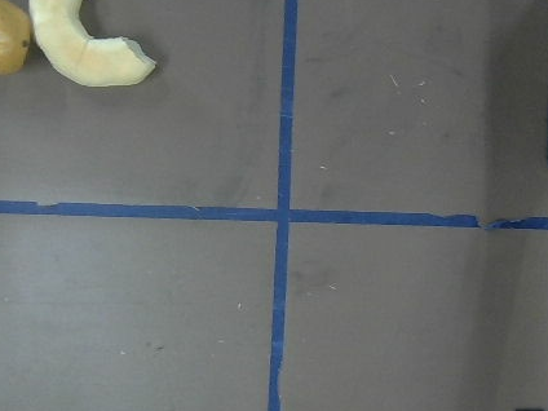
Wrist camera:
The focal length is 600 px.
The spot at (247, 63) is how far from the camera?
Options: 45.4 cm | 27.5 cm

45.4 cm

depth from camera for the spot at (67, 145)
Options: 45.9 cm | 20.9 cm | 9.5 cm

45.9 cm

the camera and the spot at (401, 353) less than 90 cm apart?
Options: Yes | No

Yes

what depth is the spot at (527, 282) at
Options: 22.0 cm | 102.1 cm | 47.4 cm

47.4 cm

In three-dimensional space, how far apart are the spot at (301, 238) and the spot at (29, 199)?
Options: 21.2 cm | 11.5 cm

21.2 cm

